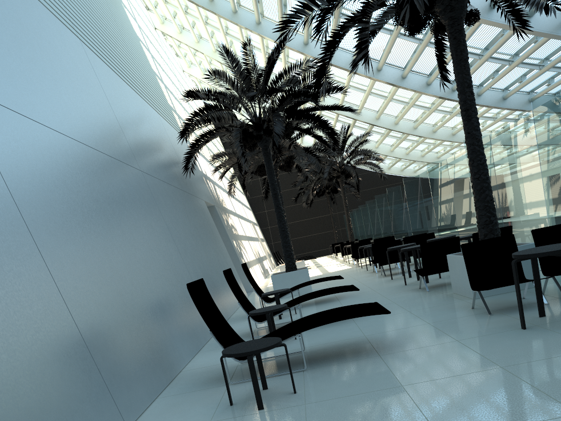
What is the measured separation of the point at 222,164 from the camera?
61.0 feet

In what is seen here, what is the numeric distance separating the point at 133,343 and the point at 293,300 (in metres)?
3.61

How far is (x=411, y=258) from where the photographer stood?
58.2 ft

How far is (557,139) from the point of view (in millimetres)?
7351

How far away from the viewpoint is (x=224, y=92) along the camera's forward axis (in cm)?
1484

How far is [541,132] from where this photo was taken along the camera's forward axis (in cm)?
737

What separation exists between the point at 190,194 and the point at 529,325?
10.1 metres

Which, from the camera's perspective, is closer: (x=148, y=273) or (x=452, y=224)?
(x=148, y=273)

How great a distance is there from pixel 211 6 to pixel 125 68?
8.33m

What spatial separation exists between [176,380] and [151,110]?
9.52 meters

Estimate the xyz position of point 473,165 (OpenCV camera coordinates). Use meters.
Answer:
(2.95, -0.67, 7.88)

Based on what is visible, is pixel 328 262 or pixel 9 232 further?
pixel 328 262

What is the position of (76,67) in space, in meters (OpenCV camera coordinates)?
(-3.25, -2.24, 8.53)

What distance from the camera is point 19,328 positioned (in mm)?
3482

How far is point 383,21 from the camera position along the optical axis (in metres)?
9.42

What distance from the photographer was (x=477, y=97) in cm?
1964

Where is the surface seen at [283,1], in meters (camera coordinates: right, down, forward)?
(0.10, -6.86, 18.39)

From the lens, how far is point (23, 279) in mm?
3870

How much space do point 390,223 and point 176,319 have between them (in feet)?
51.3

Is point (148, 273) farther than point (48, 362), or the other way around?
point (148, 273)

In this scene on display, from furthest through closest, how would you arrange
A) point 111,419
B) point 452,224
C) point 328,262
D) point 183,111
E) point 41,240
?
point 328,262, point 183,111, point 452,224, point 41,240, point 111,419

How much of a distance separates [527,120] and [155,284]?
656 centimetres

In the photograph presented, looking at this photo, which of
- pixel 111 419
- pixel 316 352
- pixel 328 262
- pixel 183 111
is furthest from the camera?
pixel 328 262
